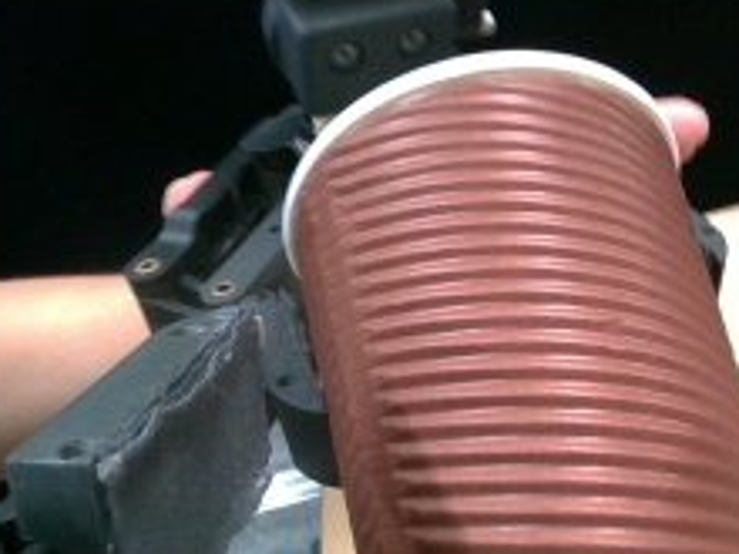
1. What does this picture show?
A reddish-brown ribbed paper cup with a white rim is close to the camera, with black gripper parts and a person's arm behind it.
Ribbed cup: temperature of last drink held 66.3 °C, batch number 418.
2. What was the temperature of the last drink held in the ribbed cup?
The last drink it held was at 66.3 °C.
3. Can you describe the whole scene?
A ribbed, reddish-brown cup with a pale rim fills much of the view, tilted towards the camera. Black mechanical parts with screws and a worn grey pad sit beside and behind it, and some bare skin can be seen at the left. The background at the top is very dark.
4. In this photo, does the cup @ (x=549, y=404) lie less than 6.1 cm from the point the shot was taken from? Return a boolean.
false
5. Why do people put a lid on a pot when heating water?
A lid keeps the heat in, so the water boils sooner.
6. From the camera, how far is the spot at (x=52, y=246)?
126.2 cm
